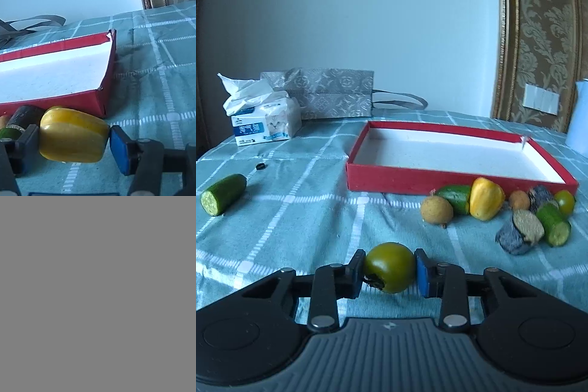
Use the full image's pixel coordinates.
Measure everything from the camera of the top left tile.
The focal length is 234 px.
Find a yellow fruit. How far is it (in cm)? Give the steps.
Location: (73, 140)
Opposite edges: (39, 130), (106, 143)
Apparent size = √((106 - 39)² + (143 - 130)²) = 68 px
Real size ≈ 3.9 cm
Depth = focal length · real size / apparent size = 234 · 3.9 / 68 = 13.4 cm
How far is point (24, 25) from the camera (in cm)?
69.0
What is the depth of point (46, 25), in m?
0.69
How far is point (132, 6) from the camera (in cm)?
77.1
